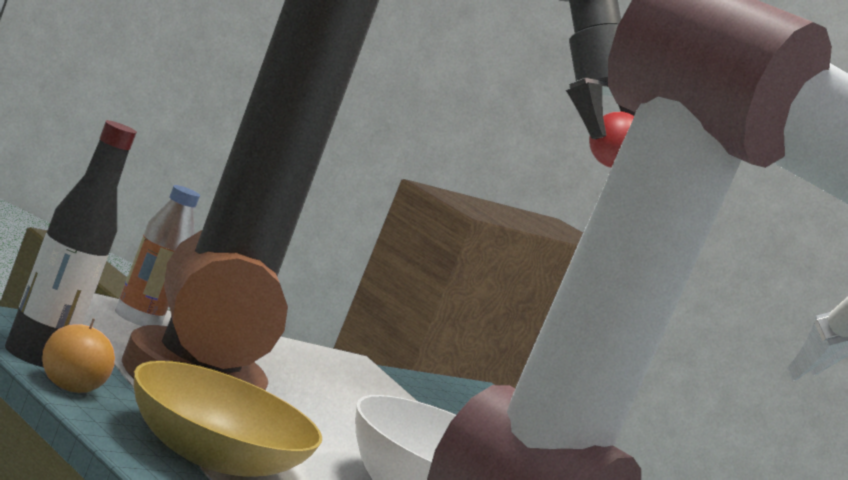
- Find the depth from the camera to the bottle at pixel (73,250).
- 1.64 metres
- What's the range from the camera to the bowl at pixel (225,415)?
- 1.67 metres
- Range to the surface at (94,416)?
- 1.59 metres
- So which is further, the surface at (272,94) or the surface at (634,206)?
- The surface at (272,94)
